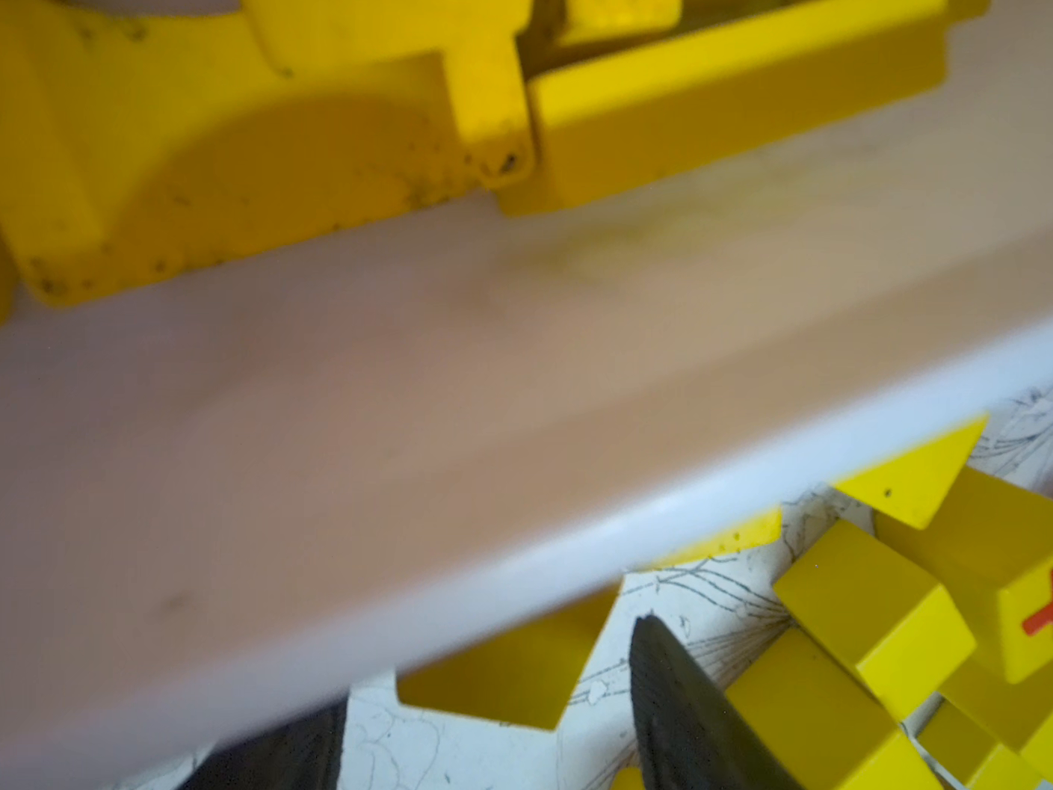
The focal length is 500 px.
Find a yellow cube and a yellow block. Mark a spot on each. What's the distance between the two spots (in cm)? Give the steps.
Yellow cube: pixel (871, 605), depth ~ 10.9 cm
Yellow block: pixel (1015, 549), depth ~ 10.6 cm
Offset across the image ~ 3.1 cm
Depth offset = 10.9 - 10.6 = 0.3 cm
Straight-line distance = sqrt(offset across the image**2 + depth offset**2) = sqrt(3.1**2 + 0.3**2) = 3.1 cm
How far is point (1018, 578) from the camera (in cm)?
10.3
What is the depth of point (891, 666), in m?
0.106
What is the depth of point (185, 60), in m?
0.062
